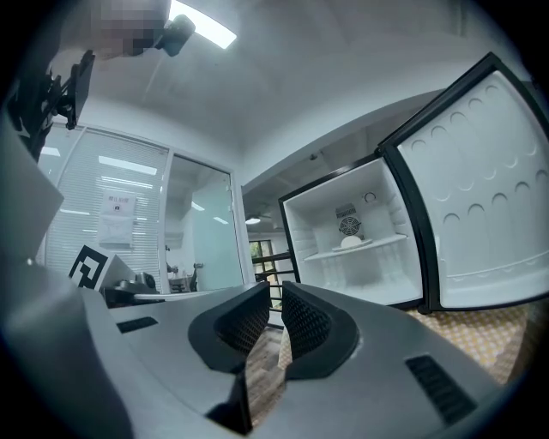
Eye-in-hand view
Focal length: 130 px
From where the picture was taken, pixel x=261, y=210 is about 4.205 metres away.
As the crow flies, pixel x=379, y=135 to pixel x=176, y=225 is 3.670 metres.
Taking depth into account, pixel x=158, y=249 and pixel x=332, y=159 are 3.514 metres apart.
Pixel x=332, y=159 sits 2.821 metres from the camera.
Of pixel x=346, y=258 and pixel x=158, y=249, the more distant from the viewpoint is pixel x=158, y=249.
